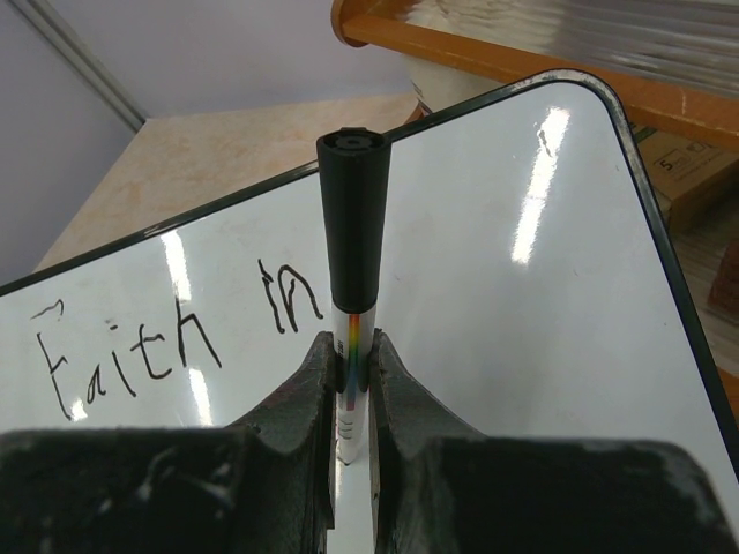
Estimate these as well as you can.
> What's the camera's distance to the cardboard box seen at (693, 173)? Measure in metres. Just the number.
0.270
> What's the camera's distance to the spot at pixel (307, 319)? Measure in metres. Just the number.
0.214
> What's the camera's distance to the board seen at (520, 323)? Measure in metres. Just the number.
0.190
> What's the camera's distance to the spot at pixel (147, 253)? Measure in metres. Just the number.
0.238
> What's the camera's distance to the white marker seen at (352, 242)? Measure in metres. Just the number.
0.092
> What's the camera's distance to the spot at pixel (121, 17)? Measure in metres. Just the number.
0.602
